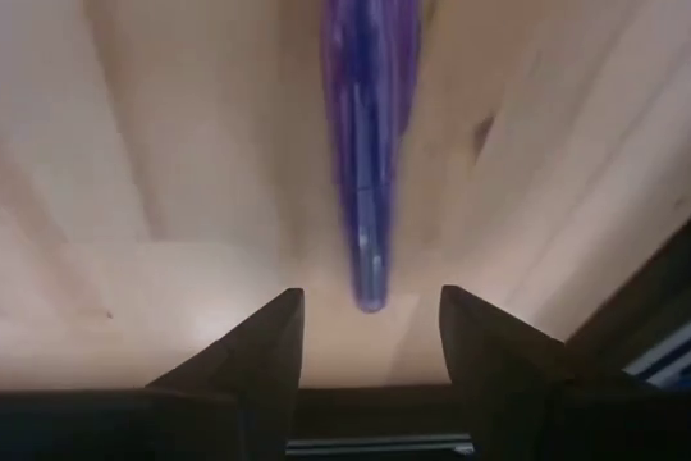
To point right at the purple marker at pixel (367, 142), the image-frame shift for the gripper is up.
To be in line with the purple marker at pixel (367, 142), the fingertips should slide 0.004 m to the left.
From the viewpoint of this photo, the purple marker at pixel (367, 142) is 0.084 m away.
